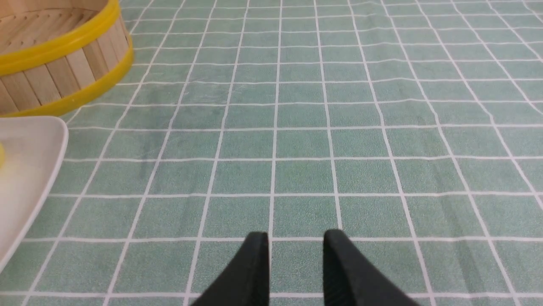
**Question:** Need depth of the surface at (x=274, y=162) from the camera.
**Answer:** 0.31 m

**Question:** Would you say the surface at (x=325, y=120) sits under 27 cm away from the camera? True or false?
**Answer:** False

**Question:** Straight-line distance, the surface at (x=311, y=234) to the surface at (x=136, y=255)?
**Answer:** 0.11 m

